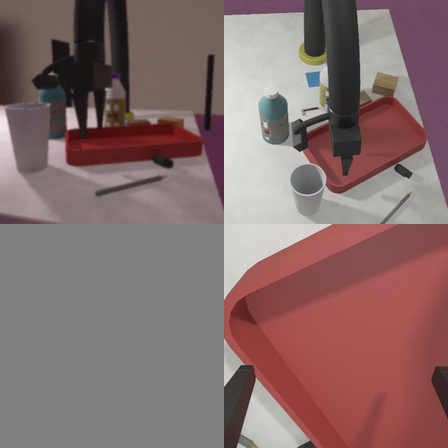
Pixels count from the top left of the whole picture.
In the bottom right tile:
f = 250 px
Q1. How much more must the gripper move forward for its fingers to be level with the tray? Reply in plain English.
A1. Close to 1.7 inches.

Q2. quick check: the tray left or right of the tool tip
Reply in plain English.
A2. Pretty sure it's right.

